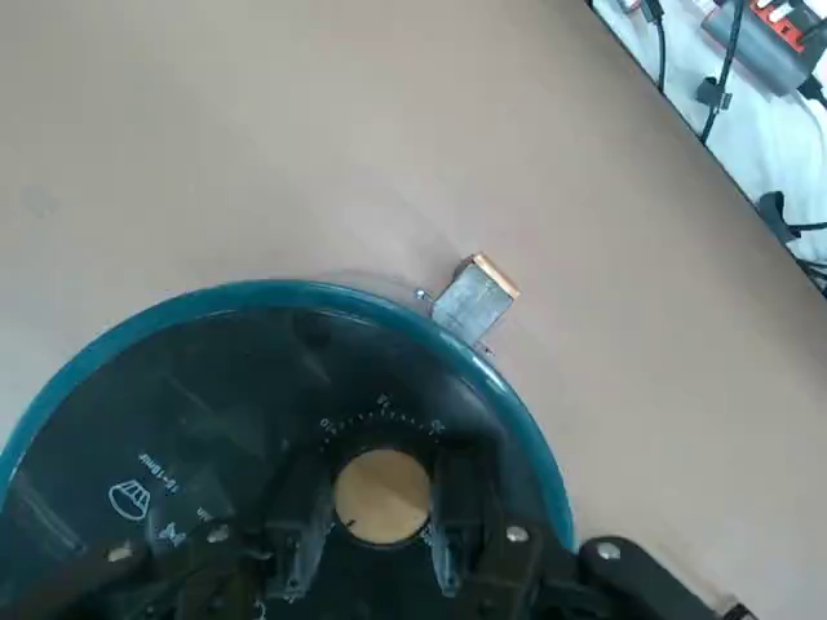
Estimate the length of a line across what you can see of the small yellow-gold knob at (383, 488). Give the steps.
Actual span ≈ 3.1 cm
Edge pixels: (383, 448), (383, 545)
Span in the image = 545 - 448 = 97 px
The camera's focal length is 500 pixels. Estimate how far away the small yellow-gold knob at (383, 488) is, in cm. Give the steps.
Distance = focal length * actual span / span in the image = 500 * 3.1 / 97 = 16.0 cm
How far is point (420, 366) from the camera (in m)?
0.17
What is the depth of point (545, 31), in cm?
41.7
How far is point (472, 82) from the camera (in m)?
0.42
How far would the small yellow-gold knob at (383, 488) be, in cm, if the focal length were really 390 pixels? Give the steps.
Distance = focal length * actual span / span in the image = 390 * 3.1 / 97 = 12.5 cm
